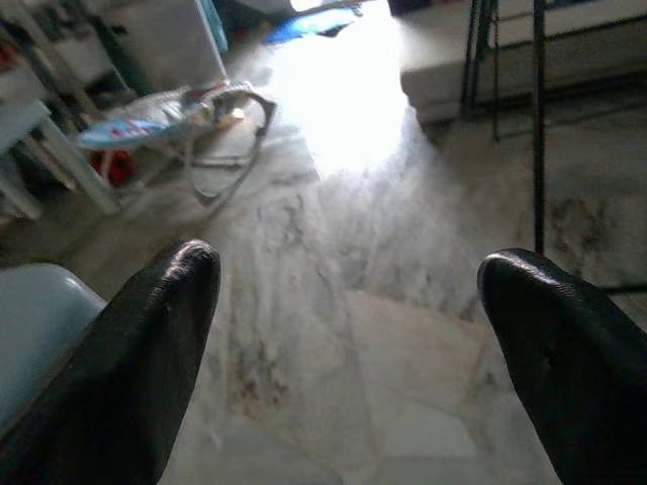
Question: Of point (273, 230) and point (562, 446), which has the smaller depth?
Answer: point (562, 446)

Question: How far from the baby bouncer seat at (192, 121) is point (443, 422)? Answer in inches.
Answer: approx. 42.3 in

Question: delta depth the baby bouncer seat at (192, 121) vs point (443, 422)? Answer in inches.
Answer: approx. 21.2 in

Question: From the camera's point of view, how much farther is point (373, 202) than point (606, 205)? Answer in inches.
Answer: approx. 8.6 in

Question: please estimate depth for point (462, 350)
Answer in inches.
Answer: approx. 31.5 in

